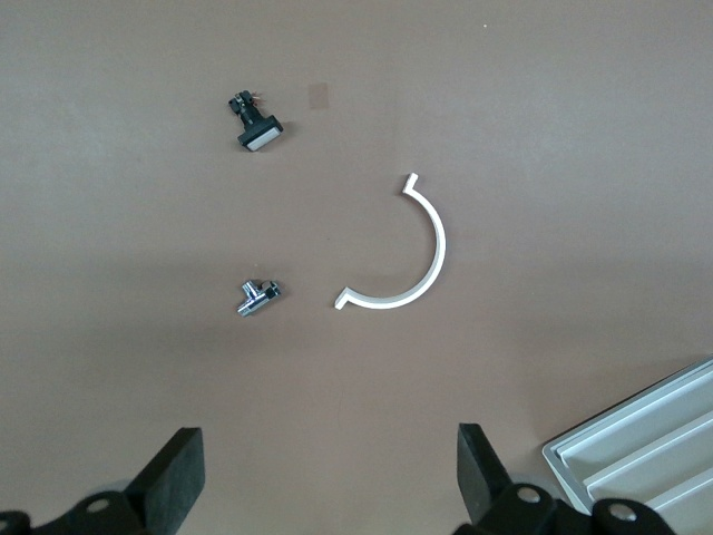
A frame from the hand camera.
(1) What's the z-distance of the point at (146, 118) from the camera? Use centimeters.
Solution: 52.3 centimeters from the camera.
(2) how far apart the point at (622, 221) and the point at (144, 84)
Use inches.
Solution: That's roughly 24.5 inches.
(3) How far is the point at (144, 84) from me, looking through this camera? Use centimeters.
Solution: Estimated at 51.6 centimeters.
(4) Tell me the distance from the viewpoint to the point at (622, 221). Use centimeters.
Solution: That's 55.7 centimeters.
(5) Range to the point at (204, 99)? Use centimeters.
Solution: Looks like 52.0 centimeters.
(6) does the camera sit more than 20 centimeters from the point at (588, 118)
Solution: yes
